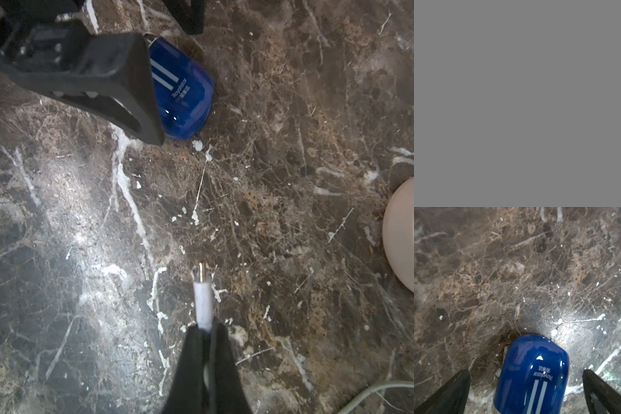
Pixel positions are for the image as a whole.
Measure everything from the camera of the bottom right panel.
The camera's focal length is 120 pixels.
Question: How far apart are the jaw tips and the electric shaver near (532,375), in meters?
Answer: 0.012 m

